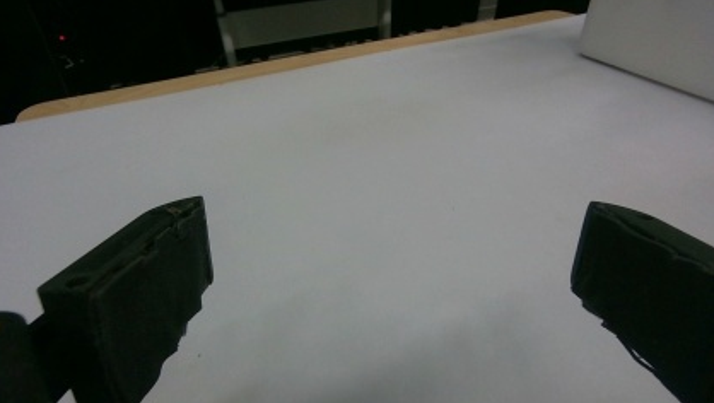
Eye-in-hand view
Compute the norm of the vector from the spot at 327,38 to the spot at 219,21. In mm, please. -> Roughly 610mm.
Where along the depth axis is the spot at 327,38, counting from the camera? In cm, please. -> Close to 195.5cm.
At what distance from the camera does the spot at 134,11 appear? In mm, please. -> Depth: 1446mm.
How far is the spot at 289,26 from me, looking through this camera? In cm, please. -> Roughly 167.4cm.
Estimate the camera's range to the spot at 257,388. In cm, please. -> Estimated at 14.8cm.
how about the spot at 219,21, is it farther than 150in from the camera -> Nope.
